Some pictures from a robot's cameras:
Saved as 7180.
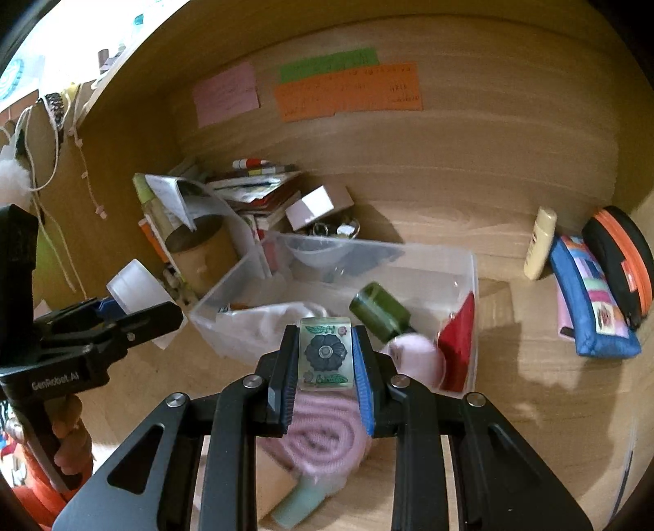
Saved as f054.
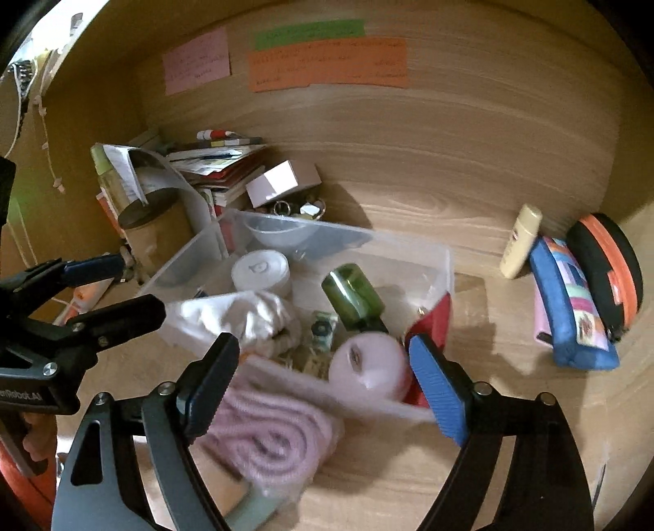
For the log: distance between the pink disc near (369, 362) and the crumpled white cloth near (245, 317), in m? around 0.10 metres
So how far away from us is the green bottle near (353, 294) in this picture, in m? around 0.22 metres
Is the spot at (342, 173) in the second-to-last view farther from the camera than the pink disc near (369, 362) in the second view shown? yep
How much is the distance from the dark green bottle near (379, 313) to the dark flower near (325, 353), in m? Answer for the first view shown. around 0.14 metres
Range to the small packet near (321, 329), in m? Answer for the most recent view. around 0.23 metres
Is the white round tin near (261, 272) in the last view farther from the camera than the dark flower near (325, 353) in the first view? yep
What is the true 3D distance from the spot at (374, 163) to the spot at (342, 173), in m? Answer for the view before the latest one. around 0.05 metres
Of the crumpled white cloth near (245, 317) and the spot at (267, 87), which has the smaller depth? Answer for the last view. the crumpled white cloth near (245, 317)
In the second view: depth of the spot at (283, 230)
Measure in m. around 0.28 metres
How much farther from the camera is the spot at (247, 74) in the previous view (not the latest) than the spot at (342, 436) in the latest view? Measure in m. 0.12 metres
